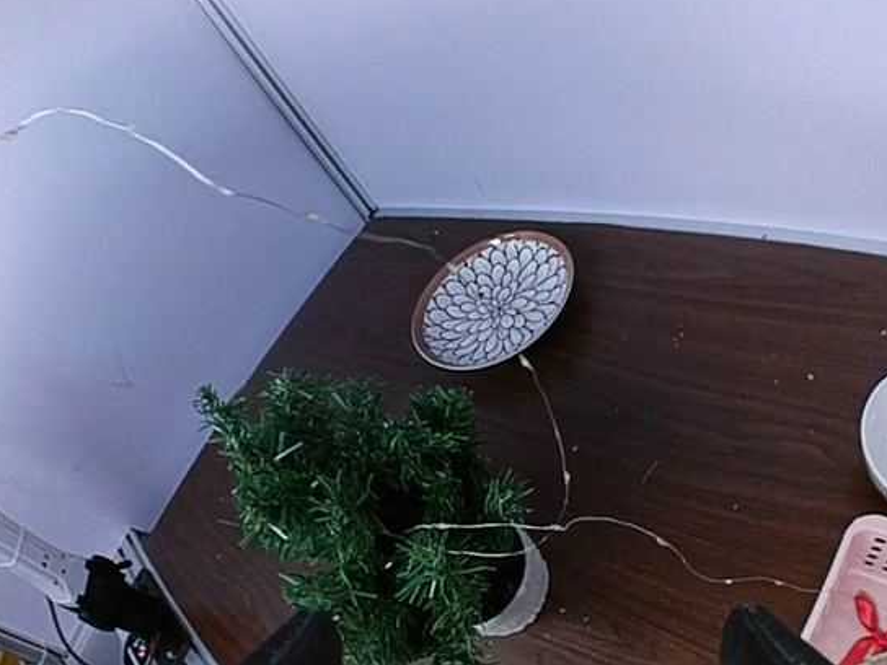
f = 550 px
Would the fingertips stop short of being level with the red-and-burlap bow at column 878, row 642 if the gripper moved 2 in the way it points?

Yes

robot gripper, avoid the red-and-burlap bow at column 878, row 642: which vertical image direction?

Up

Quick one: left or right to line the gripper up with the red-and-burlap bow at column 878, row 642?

Right

